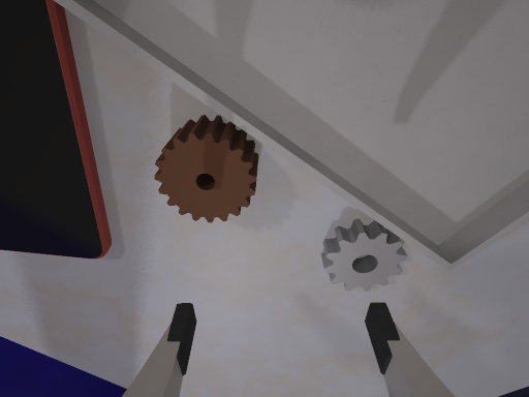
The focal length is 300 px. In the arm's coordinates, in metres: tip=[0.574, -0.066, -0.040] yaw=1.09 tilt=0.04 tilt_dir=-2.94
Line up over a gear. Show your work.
Gear: at (212, 161)
Where the gripper would land: (278, 221)
Offset right in the picture ~ -0.027 m
Offset up in the picture ~ 0.045 m
Picture right, in the arm's axes = (cos(yaw), sin(yaw)) = (cos(1.09), sin(1.09)) = (0.462, 0.887)
Picture up, in the arm's axes = (-sin(yaw), cos(yaw)) = (-0.887, 0.462)
Move = offset right * picture right + offset up * picture up = -0.027 * (0.462, 0.887) + 0.045 * (-0.887, 0.462) = (-0.052, -0.003) m
Target = tip + move = (0.574, -0.066) + (-0.052, -0.003) = (0.522, -0.069) m
Distance to move = sqrt((-0.052)**2 + (-0.003)**2) = 0.052 m
Lined up to begin with (within 0.02 m)? 0.052 >= 0.02, so no
